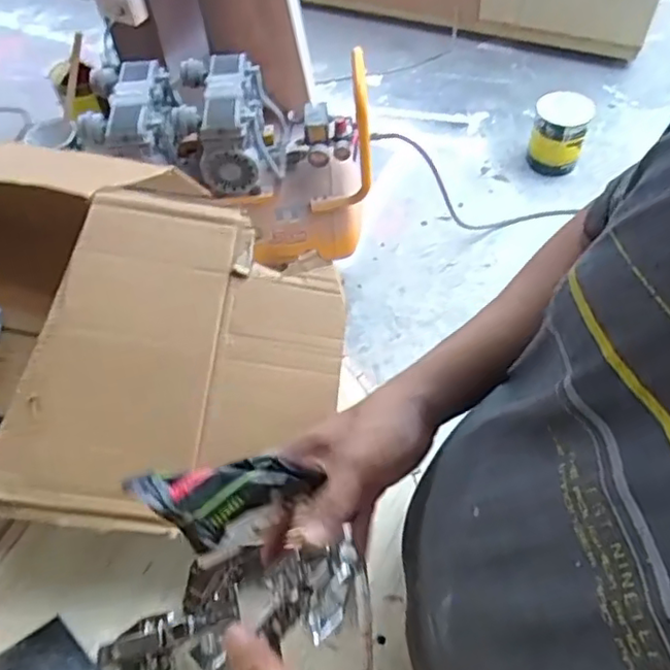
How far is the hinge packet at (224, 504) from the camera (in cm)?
44.9
